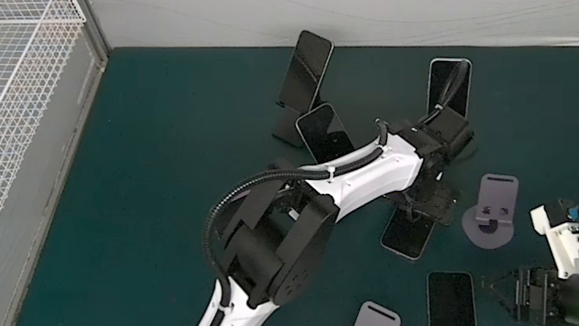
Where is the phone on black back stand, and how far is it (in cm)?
(305, 62), 138.7 cm
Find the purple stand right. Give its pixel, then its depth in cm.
(490, 223), 91.8 cm
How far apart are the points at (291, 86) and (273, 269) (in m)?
0.519
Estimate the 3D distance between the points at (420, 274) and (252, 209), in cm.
40.9
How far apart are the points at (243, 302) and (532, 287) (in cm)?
33.3
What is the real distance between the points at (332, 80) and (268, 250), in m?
0.482
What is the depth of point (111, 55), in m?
1.251
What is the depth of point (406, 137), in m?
0.742
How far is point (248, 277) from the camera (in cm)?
60.2
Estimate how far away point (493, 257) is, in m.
0.944
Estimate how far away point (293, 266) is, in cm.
56.7
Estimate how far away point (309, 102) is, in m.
1.042
